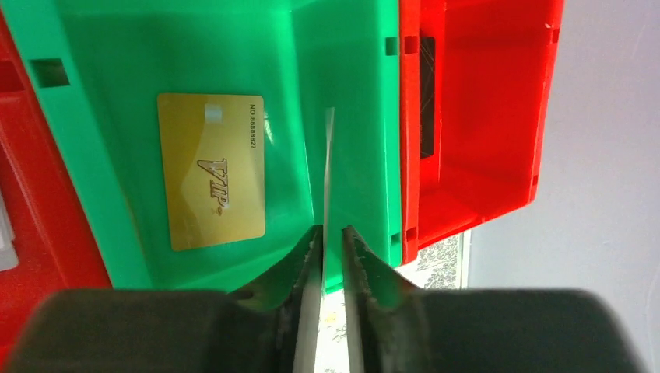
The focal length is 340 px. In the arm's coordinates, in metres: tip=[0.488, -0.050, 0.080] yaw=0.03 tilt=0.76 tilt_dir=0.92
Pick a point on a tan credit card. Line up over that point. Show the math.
Tan credit card: at (212, 123)
Where the gripper would land: (272, 189)
Error right in the picture ~ -0.032 m
Error up in the picture ~ 0.043 m
Picture right, in the arm's axes = (cos(yaw), sin(yaw)) = (cos(0.03), sin(0.03)) = (1.000, 0.030)
Picture up, in the arm's axes = (-sin(yaw), cos(yaw)) = (-0.030, 1.000)
Move = error right * picture right + error up * picture up = -0.032 * (1.000, 0.030) + 0.043 * (-0.030, 1.000) = (-0.033, 0.042) m
New position = tip + move = (0.488, -0.050) + (-0.033, 0.042) = (0.455, -0.008) m
Distance to move = sqrt((-0.033)**2 + 0.042**2) = 0.053 m
Lined up already (within 0.02 m)? 0.053 >= 0.02, so no
